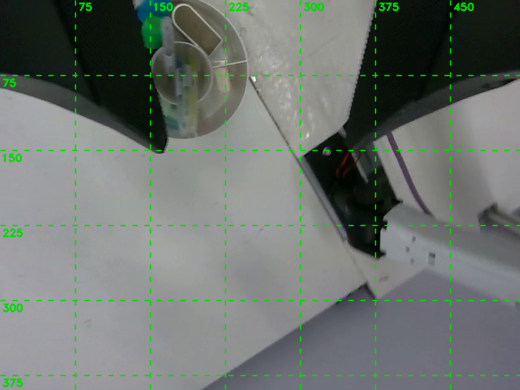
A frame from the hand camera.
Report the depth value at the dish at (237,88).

39 centimetres

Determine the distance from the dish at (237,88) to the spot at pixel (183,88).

8 centimetres

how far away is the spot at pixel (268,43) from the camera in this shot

44 centimetres

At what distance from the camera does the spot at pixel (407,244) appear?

40 centimetres

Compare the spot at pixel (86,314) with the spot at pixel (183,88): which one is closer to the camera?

the spot at pixel (183,88)

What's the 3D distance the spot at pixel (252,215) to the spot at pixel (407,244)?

25 centimetres

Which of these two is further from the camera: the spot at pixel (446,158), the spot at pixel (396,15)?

the spot at pixel (446,158)

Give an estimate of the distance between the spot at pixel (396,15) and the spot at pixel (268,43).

37 centimetres

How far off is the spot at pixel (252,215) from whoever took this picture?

55 centimetres

